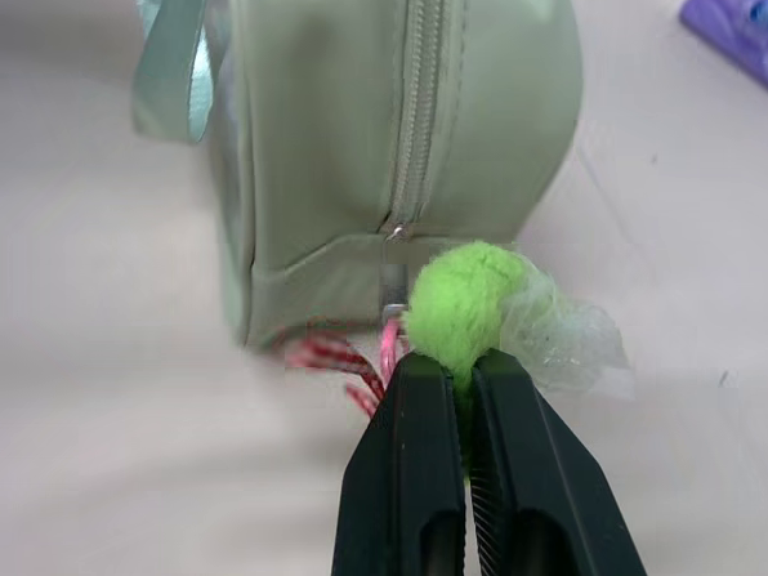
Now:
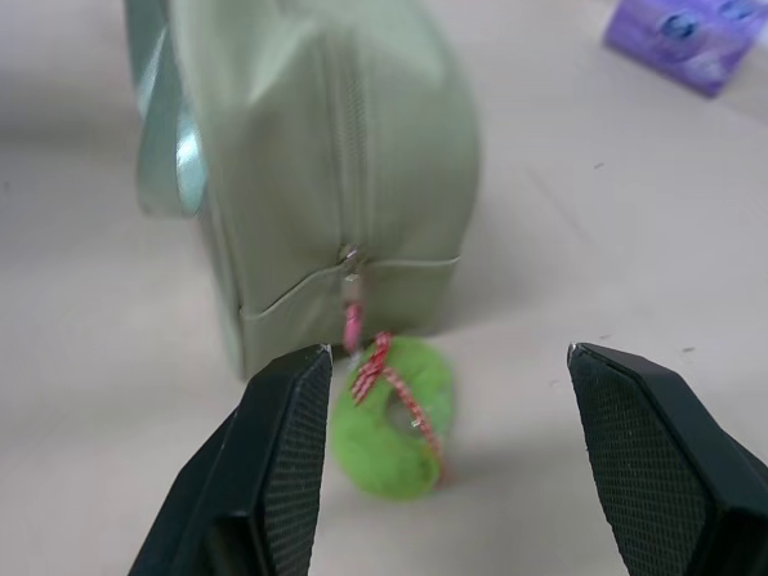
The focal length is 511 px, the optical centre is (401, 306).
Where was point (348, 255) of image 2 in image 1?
moved
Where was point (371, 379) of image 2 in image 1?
moved
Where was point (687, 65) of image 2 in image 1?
[767, 59]
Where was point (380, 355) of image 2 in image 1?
moved
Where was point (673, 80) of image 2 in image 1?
[747, 74]
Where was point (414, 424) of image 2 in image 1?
moved
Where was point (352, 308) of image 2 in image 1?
moved
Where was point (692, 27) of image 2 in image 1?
out of view
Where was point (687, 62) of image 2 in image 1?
out of view
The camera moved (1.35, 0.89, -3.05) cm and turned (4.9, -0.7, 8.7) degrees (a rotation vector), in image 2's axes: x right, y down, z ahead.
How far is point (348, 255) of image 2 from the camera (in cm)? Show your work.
Same point in image 1: it moved, so can't triangulate
Depth ≈ 18.1 cm
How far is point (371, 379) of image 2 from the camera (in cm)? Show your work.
Same point in image 1: it moved, so can't triangulate
Depth ≈ 21.5 cm
